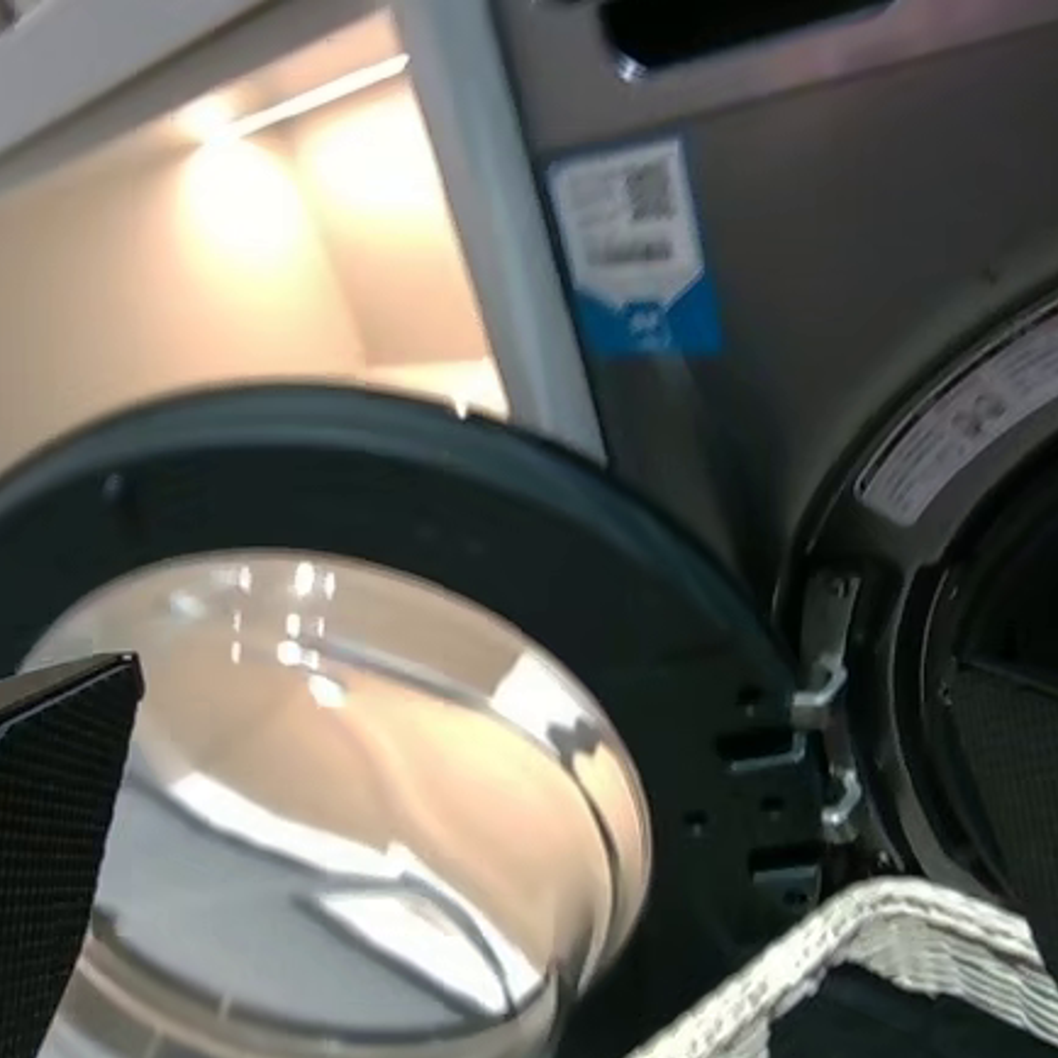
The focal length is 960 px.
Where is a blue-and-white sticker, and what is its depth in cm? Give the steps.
Position in the image: (625, 205)
Endpoints: (612, 151), (655, 351)
Apparent size = √((655 - 612)² + (351 - 151)²) = 205 px
True size ≈ 7.0 cm
Depth = focal length · true size / apparent size = 960 · 7.0 / 205 = 32.8 cm
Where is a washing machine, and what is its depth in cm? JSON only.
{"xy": [522, 725], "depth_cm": 36.1}
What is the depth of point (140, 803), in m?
0.38
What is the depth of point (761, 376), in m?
0.33
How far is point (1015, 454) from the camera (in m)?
0.29
